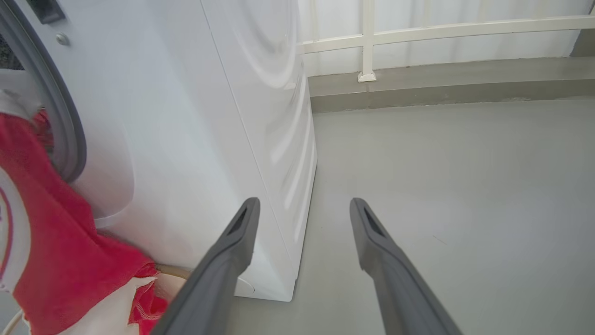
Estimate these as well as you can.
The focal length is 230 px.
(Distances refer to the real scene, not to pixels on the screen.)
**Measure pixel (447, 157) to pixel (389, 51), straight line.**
681 mm

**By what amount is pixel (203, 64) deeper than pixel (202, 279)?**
105 mm

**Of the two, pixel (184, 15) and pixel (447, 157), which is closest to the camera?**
pixel (184, 15)

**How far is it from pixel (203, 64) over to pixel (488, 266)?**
576 mm

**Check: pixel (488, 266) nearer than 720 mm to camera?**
yes

